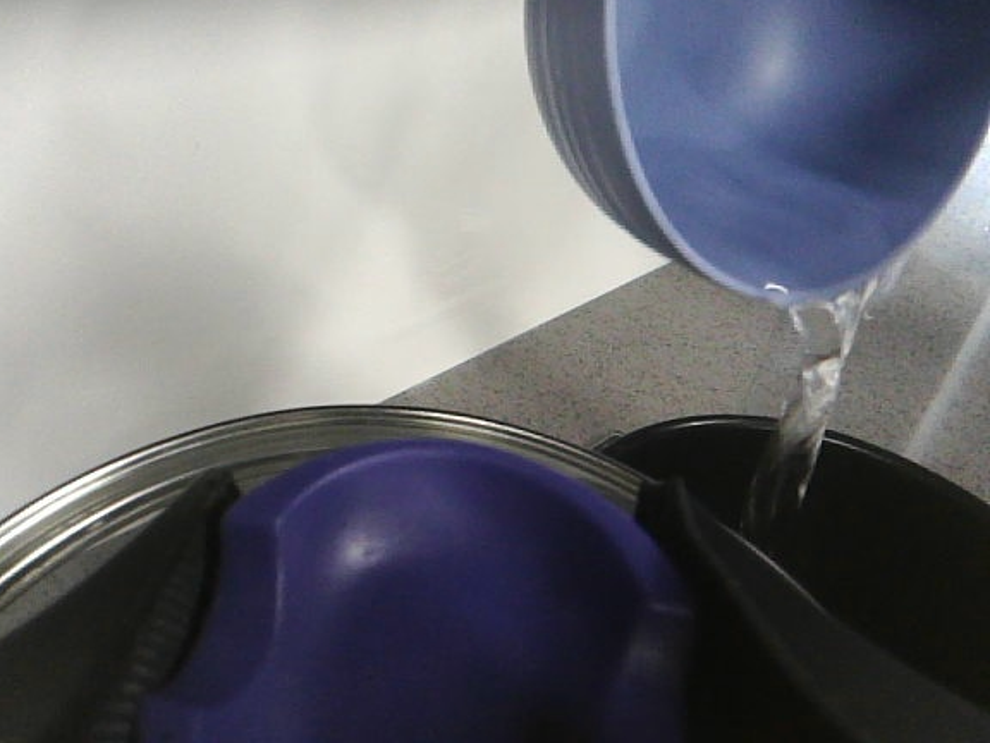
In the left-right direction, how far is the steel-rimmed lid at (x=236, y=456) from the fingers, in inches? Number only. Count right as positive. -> -1.6
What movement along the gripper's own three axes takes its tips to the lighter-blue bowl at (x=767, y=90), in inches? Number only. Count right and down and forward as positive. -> [+3.9, -1.6, +6.3]
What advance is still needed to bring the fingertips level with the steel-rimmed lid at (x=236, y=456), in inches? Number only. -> 2.0
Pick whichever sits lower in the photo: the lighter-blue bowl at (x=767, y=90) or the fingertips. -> the fingertips
